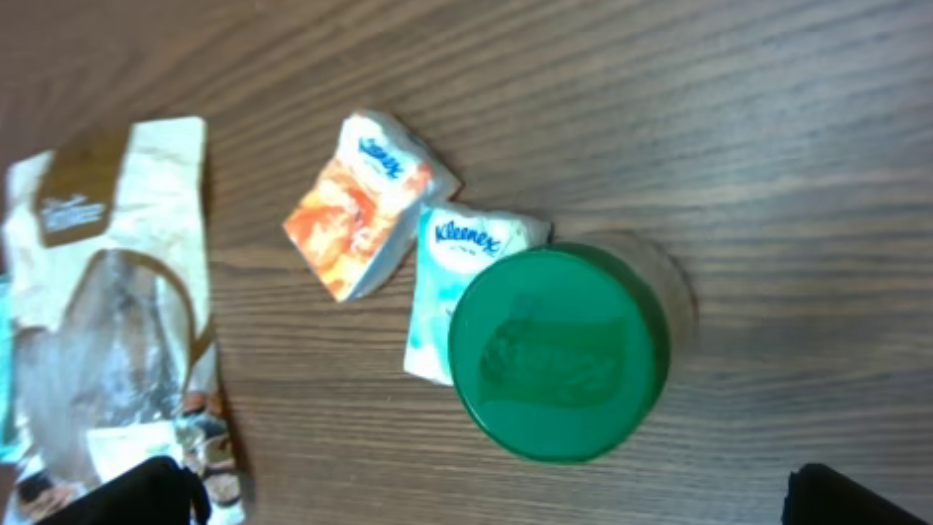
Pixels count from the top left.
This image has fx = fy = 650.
* **the orange pack seen at 383,175 side-to-side offset relative to the gripper:** 5 centimeters to the left
* **the green lid seen at 559,339 forward offset from the fingertips along the gripper's axis:** 9 centimeters
